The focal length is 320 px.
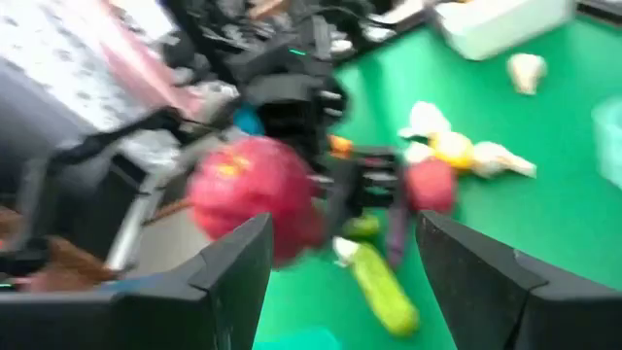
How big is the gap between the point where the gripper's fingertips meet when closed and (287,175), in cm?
7.7

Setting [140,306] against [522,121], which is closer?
[140,306]

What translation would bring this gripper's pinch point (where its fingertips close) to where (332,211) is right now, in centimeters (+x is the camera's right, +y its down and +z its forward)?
(0.5, 0.7, 10.5)

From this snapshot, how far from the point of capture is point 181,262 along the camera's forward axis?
2.03 metres

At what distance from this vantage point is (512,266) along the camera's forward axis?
0.212 ft

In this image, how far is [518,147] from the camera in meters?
0.44

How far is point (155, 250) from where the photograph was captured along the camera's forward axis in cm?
225.8

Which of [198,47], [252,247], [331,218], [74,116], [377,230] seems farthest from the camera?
[74,116]

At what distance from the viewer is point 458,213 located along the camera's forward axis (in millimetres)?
417

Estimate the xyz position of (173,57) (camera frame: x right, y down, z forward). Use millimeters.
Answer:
(-1119, -947, 2575)

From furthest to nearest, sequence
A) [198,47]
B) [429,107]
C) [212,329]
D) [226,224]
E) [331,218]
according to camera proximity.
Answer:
[198,47] → [429,107] → [331,218] → [226,224] → [212,329]

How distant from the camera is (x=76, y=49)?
275.2 cm

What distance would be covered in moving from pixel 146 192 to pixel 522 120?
3102 mm

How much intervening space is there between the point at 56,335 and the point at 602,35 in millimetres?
739

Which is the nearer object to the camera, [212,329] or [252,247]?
[212,329]

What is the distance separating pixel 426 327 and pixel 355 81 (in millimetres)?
605

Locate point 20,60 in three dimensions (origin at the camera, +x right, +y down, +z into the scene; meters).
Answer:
(-2.090, -0.813, 2.267)

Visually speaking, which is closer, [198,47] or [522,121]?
[522,121]

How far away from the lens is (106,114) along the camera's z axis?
279.7 centimetres

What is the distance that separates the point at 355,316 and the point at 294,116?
26.3 cm

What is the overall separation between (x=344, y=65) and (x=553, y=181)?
620mm

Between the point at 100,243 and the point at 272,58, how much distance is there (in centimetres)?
262.0

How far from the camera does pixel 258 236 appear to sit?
0.285 ft

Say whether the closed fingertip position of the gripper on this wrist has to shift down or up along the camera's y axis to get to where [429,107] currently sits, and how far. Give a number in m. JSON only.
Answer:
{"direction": "up", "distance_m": 0.127}

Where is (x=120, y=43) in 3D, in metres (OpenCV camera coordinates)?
(-1.922, -1.322, 3.183)

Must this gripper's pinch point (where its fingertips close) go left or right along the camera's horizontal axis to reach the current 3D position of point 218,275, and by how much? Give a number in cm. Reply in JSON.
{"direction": "left", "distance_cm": 2.9}

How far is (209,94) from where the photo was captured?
3.82 meters
